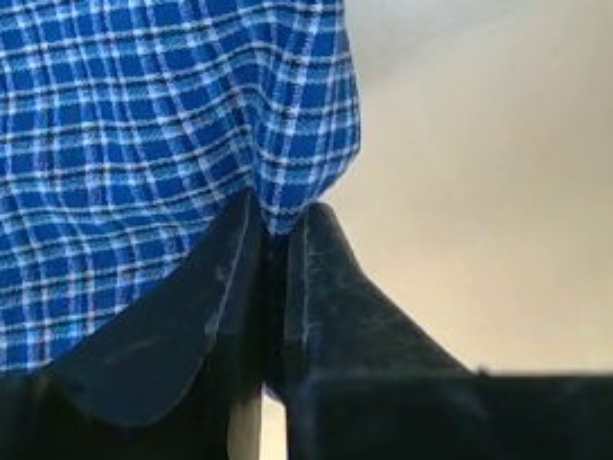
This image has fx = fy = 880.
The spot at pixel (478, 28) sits 0.195 m from the camera.
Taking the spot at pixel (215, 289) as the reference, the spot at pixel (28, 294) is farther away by 0.087 m.
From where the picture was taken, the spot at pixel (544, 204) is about 0.220 m away.
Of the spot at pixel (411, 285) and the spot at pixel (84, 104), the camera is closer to the spot at pixel (84, 104).
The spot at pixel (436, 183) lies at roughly 0.212 m from the camera.
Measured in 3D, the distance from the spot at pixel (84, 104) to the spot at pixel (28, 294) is 0.045 m.
